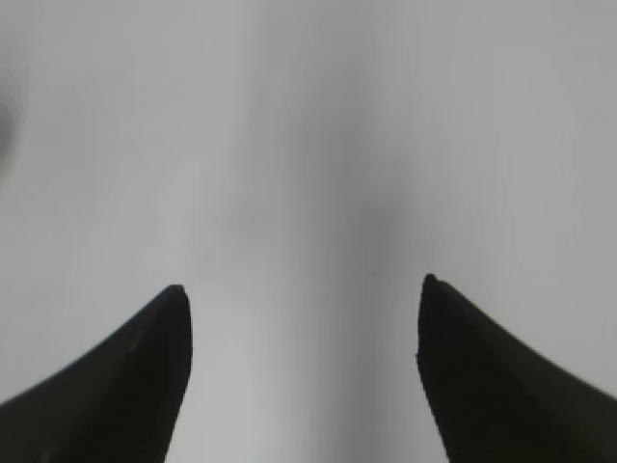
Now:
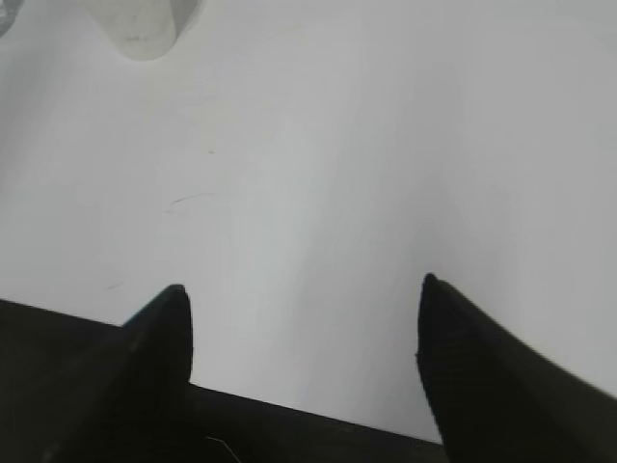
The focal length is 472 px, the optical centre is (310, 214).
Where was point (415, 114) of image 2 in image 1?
[340, 294]
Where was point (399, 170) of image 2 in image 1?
[324, 379]
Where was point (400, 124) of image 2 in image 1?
[322, 311]
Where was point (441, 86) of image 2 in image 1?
[371, 248]
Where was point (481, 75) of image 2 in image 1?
[420, 228]
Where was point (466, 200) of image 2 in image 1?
[405, 411]
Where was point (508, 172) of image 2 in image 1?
hidden
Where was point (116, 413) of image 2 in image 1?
on the gripper
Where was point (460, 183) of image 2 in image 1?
[398, 388]
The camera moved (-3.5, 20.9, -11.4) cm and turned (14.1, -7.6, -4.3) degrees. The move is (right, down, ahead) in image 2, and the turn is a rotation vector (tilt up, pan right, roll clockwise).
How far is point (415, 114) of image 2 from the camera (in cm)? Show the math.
Match in image 1: (340, 294)
Lens distortion: small
Corrected for the turn = (340, 294) rotated by (-14.1, 7.6, 4.3) degrees = (398, 429)
Disparity in y = 429 - 114 = 315 px
Pixels from centre = 429 - 214 = 215 px
Depth = (focal length * move down - pixels from centre * move ahead) / disparity = (472 * 20.9 - 215 * (-11.4)) / 315 = (9864.8 - (-2451)) / 315 = 12315.8 / 315 = 39.1 cm
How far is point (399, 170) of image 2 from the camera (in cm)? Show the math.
Match in image 1: (324, 379)
Lens distortion: small
Corrected for the turn = (324, 379) rotated by (-14.1, 7.6, 4.3) degrees = (374, 531)
Disparity in y = 531 - 170 = 361 px
Pixels from centre = 531 - 214 = 317 px
Depth = (focal length * move down - pixels from centre * move ahead) / disparity = (472 * 20.9 - 317 * (-11.4)) / 361 = (9864.8 - (-3613.8)) / 361 = 13478.6 / 361 = 37.3 cm
